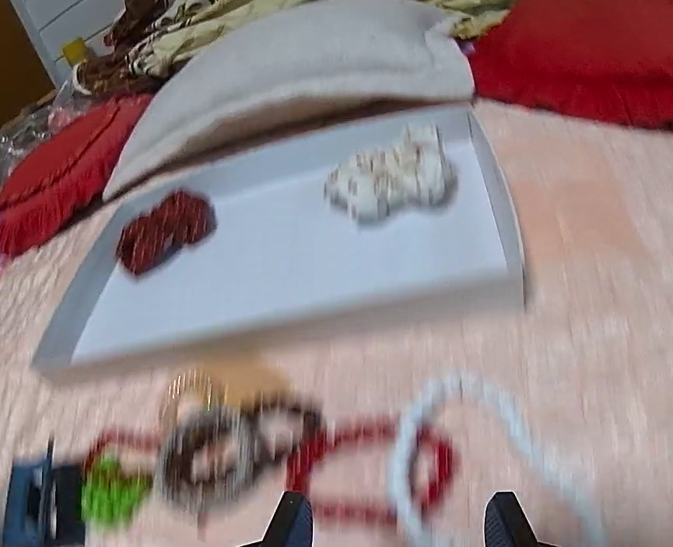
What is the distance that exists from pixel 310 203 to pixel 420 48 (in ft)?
0.618

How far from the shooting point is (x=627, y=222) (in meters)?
0.258

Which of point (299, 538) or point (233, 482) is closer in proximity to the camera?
point (299, 538)

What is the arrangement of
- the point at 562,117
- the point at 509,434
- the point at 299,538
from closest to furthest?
the point at 299,538 < the point at 509,434 < the point at 562,117

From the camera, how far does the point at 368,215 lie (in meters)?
0.312

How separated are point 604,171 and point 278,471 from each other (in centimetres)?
29.1

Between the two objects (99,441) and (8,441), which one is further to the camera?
(8,441)

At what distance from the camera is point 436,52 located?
0.407 metres

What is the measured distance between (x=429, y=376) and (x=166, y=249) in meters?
0.253

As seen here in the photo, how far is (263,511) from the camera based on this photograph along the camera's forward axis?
0.635ft

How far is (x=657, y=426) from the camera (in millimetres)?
162

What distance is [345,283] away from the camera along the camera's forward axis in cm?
28.5

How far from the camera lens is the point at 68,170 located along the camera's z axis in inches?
21.34

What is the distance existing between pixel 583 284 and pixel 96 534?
11.75 inches

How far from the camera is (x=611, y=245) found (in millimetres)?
247

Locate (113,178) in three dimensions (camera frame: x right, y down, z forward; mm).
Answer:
(-267, -126, 530)

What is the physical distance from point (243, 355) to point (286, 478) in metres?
0.083

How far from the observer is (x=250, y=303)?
0.301 metres

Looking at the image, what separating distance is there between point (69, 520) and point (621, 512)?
27.5 cm

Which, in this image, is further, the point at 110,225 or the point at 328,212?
the point at 110,225

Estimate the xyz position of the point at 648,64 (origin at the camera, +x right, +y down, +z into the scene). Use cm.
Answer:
(26.0, -20.4, 33.2)

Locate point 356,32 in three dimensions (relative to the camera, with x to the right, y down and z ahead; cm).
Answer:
(1.3, -24.0, 43.2)

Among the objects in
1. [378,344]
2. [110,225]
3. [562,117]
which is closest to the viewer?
[378,344]
